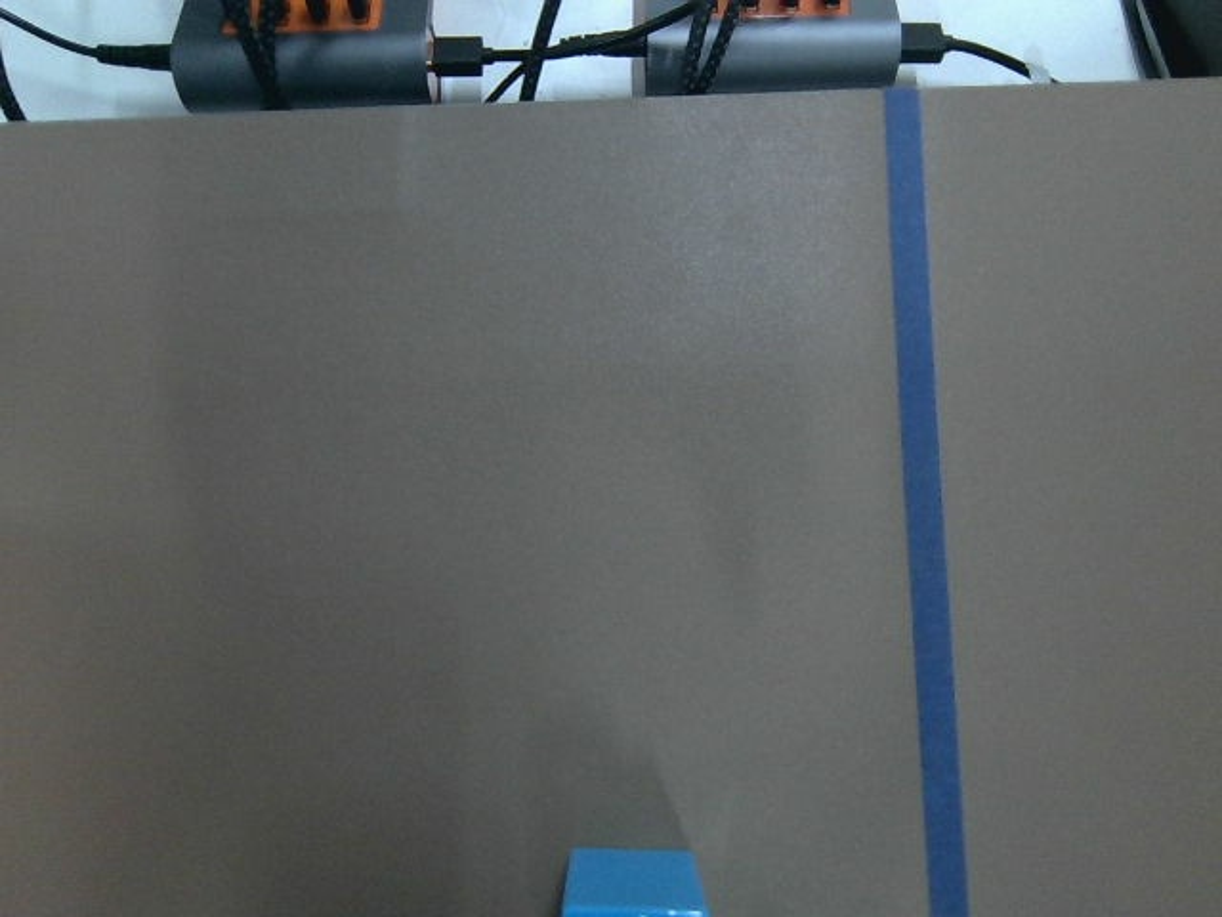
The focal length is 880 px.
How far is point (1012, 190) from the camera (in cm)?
24.5
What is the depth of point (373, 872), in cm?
22.4
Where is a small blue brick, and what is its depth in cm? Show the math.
Pixel: (613, 883)
Edges: (566, 882), (699, 882)
Size in the image = 699 - 566 = 133 px
True size ~ 3.1 cm
Depth = focal length * true size / size in the image = 880 * 3.1 / 133 = 20.5 cm
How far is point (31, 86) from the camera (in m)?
0.357
